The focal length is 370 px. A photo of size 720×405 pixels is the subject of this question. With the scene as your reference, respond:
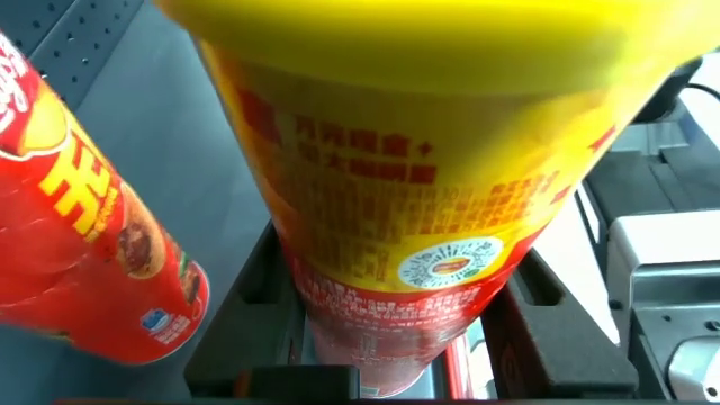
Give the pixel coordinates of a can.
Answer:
(416, 203)

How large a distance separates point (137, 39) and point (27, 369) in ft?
1.127

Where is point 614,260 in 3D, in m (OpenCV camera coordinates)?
(0.249, 0.052, 0.354)

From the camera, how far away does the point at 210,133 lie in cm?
30.7

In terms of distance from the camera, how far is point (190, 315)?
0.203 m

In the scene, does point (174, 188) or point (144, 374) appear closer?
point (144, 374)

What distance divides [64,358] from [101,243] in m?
0.125

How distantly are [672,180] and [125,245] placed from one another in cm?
48.6

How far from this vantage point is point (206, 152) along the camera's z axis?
295mm

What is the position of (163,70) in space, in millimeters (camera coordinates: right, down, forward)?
(-196, -137, 365)

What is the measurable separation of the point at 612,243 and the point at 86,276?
41.4 centimetres

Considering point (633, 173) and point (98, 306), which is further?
point (633, 173)

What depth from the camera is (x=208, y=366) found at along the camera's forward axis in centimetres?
6.4

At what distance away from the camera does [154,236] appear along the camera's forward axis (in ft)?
0.544

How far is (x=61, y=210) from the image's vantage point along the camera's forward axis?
0.114 meters

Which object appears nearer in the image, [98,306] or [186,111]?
[98,306]

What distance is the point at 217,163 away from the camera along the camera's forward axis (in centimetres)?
28.7

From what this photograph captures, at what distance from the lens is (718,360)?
287mm
